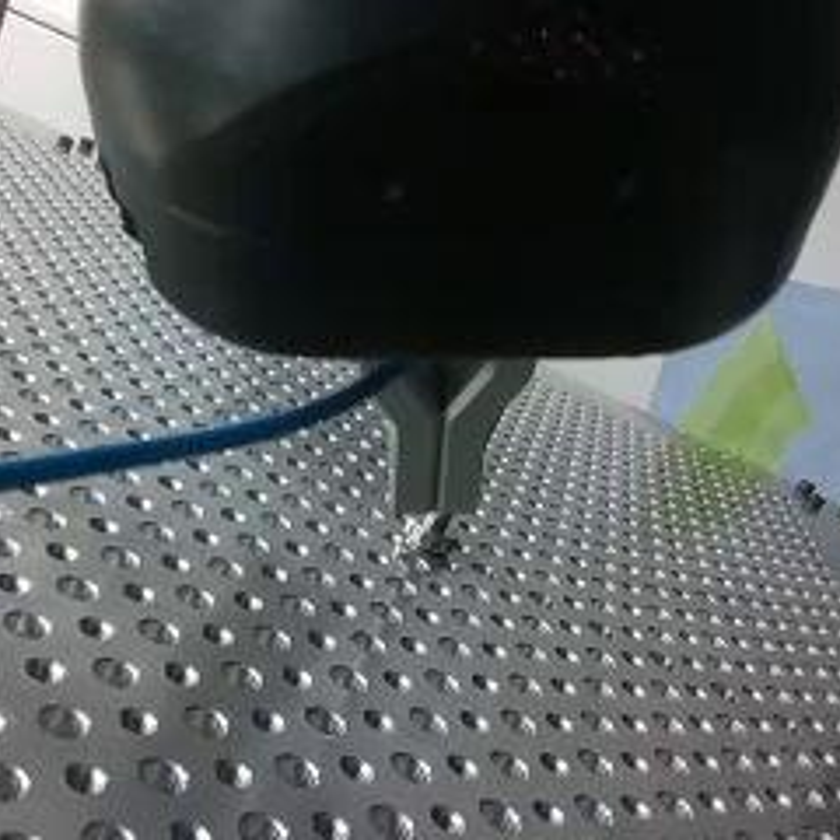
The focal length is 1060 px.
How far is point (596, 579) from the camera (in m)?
0.37
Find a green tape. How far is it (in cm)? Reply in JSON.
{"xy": [743, 414], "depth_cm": 70.3}
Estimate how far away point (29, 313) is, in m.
0.38
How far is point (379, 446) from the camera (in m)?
0.40
